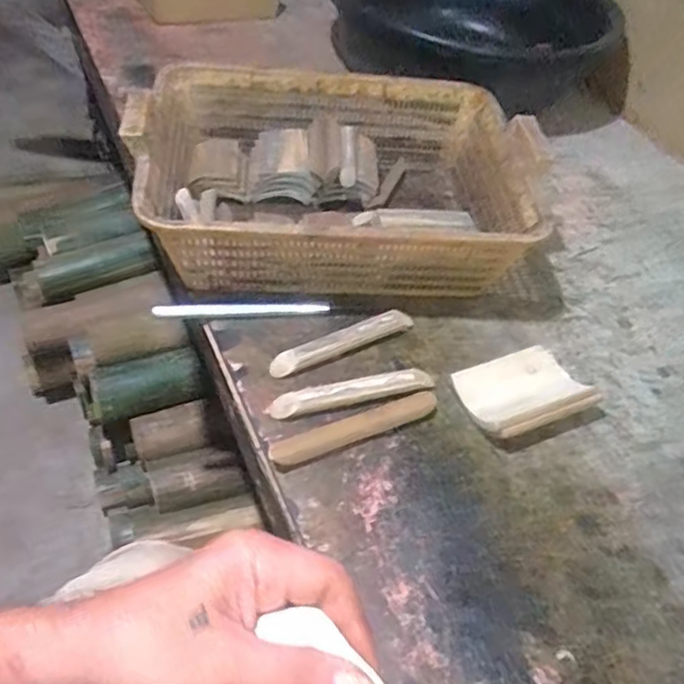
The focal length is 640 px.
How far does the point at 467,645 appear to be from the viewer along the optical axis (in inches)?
17.90

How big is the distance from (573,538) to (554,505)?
0.098 feet

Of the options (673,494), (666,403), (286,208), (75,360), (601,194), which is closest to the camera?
(673,494)

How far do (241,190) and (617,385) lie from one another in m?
0.447

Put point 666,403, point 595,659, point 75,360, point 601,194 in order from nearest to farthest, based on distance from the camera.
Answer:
point 595,659
point 666,403
point 601,194
point 75,360

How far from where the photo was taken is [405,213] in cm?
63.7

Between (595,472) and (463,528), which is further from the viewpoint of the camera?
(595,472)

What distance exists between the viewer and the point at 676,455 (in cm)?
59.3

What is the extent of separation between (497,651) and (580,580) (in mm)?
93

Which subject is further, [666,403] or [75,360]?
[75,360]

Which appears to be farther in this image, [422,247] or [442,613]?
[422,247]

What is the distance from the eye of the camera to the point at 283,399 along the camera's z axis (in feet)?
1.841

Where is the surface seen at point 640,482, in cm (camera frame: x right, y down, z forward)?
(26.4, 12.4, 56.6)

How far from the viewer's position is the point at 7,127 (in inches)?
58.25

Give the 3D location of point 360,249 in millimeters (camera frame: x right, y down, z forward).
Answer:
(17, -86, 595)

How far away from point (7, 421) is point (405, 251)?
0.875 m

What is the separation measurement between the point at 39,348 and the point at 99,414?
0.184m

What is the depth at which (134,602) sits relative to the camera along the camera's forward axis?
0.873 feet

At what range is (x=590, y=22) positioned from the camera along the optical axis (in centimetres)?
96.3

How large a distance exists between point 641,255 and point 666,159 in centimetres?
25.0

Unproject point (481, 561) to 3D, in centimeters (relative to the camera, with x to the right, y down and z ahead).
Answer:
(10.8, 17.0, 49.6)

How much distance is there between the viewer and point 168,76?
72.1cm

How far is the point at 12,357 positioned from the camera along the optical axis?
1.166 m
